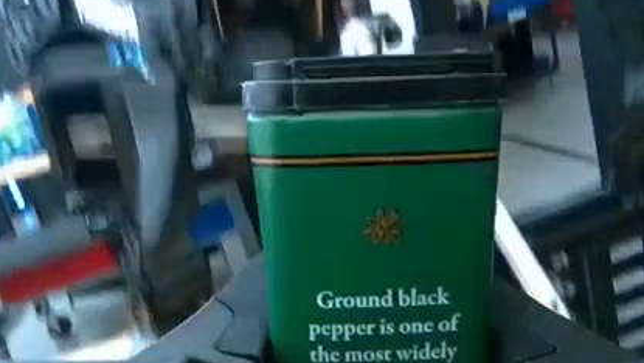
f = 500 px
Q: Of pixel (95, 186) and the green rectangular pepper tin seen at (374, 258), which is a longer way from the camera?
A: pixel (95, 186)
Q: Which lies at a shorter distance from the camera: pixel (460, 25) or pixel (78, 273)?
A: pixel (460, 25)
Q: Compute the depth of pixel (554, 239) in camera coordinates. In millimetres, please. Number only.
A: 619
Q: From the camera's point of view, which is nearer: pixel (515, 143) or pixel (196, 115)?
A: pixel (196, 115)
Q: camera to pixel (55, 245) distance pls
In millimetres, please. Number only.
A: 2063
